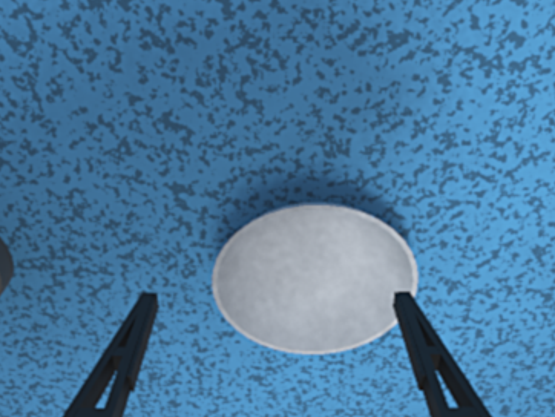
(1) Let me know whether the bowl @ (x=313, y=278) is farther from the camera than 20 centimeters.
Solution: Yes.
